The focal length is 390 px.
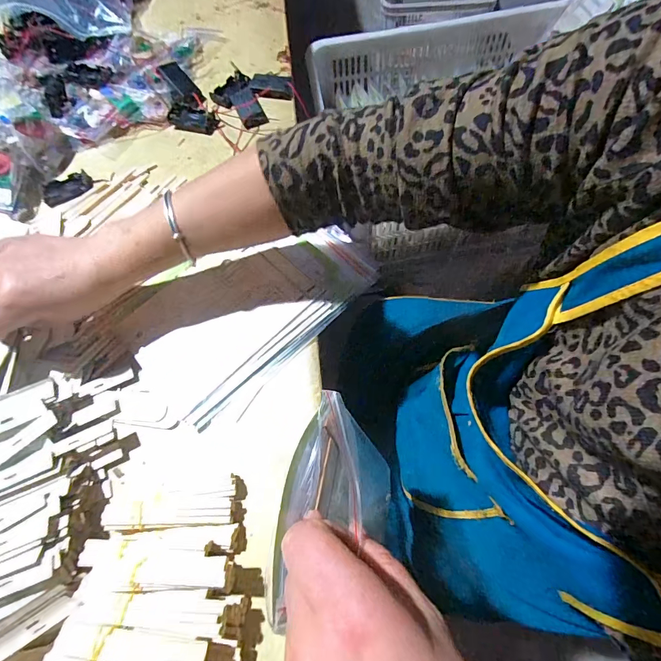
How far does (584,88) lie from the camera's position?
199 mm

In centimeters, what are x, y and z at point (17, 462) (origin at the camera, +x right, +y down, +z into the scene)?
(-27.4, 11.4, 34.6)

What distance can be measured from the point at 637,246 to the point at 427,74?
0.855 meters

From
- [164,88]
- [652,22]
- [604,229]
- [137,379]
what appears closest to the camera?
[652,22]

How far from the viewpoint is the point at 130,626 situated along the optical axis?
0.280m

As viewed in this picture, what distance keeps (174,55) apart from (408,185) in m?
0.524

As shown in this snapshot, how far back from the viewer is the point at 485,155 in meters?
0.238

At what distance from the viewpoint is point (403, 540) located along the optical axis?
48.2 centimetres

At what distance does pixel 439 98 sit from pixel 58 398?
0.412 meters

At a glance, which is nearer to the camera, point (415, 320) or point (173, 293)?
point (173, 293)

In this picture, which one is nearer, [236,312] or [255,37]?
[236,312]

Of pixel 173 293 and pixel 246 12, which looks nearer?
pixel 173 293

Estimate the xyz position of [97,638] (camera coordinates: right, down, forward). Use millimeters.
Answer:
(-160, 211, 273)

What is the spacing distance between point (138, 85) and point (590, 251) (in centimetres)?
62.5

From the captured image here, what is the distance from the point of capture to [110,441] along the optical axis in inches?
14.96

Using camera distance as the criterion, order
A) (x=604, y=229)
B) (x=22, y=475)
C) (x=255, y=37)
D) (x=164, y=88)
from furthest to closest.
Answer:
(x=255, y=37) > (x=164, y=88) > (x=22, y=475) > (x=604, y=229)

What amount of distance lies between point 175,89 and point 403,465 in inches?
23.95

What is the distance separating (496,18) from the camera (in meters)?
0.778

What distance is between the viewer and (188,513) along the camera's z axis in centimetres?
33.3

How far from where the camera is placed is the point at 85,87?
1.826ft

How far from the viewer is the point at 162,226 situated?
0.338 meters

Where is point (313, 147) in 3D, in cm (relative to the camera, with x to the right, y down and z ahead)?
(-1.3, -13.7, 28.6)

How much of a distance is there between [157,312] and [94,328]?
0.230 feet
